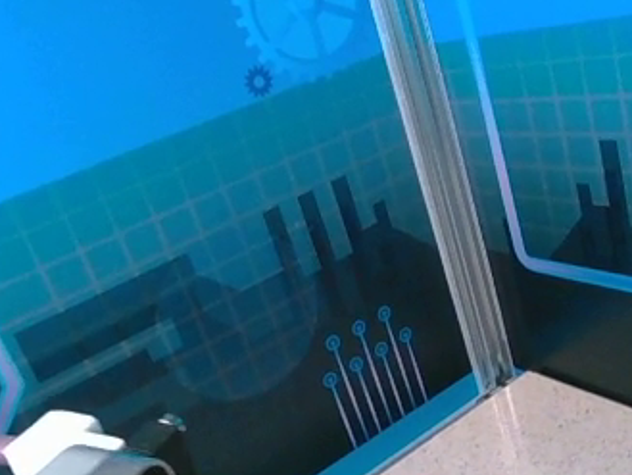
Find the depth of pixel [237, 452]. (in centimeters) 80.7 centimeters from the camera.
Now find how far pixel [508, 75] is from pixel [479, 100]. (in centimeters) Around 5.6 centimeters.
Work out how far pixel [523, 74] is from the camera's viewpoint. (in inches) Looks like 28.9 inches.
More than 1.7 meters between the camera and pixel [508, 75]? No.
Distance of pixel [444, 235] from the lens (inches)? Roughly 35.1 inches from the viewpoint.
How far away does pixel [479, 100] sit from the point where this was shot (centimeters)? 80.5 centimeters.
